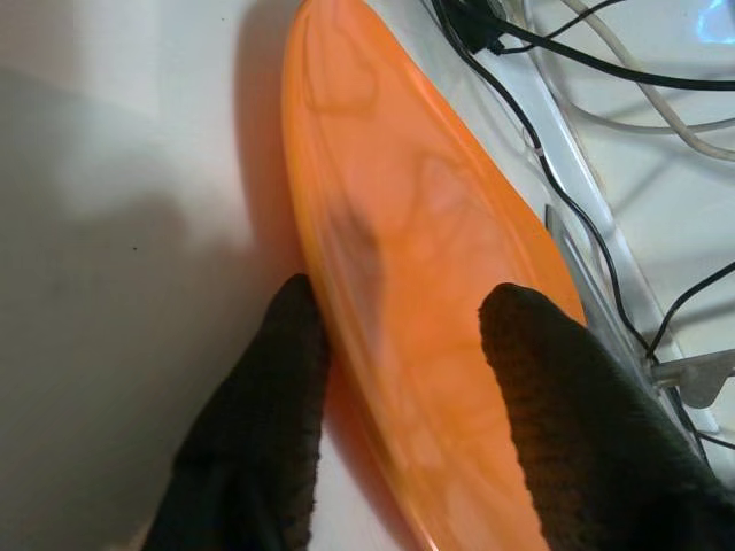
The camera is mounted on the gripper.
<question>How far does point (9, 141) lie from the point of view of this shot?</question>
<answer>It's roughly 0.073 metres from the lens.</answer>
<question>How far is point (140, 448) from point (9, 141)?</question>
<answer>That's roughly 0.052 metres.</answer>
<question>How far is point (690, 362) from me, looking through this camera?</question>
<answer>Point (690, 362) sits about 0.474 metres away.</answer>
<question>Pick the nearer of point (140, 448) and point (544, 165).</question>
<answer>The closer one is point (140, 448).</answer>
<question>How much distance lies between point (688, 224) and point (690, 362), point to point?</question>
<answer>They're about 0.141 metres apart.</answer>
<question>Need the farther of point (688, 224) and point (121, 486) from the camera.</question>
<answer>Point (688, 224) is further away.</answer>
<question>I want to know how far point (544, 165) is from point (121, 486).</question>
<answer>Straight line: 0.442 metres.</answer>
